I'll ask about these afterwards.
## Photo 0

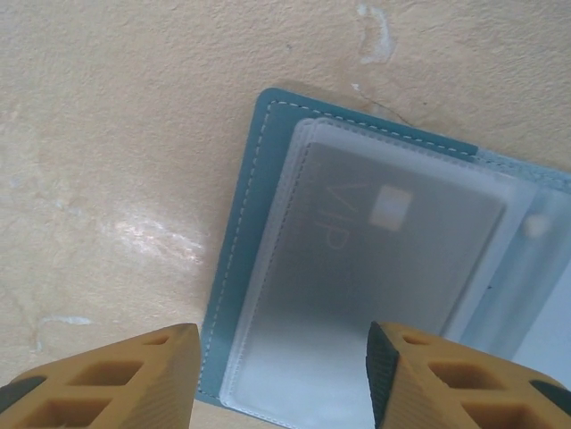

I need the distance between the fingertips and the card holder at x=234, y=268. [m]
0.026
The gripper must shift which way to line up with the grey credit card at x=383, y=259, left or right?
right
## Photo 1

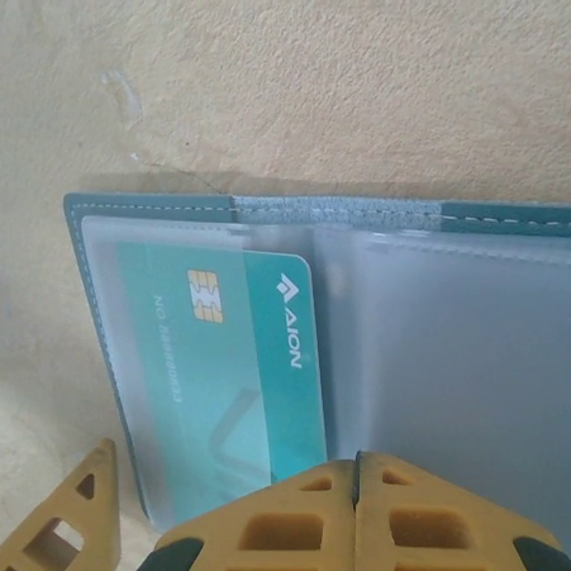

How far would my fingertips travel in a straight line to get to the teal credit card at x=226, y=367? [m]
0.036
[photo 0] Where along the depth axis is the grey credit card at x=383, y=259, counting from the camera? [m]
0.098
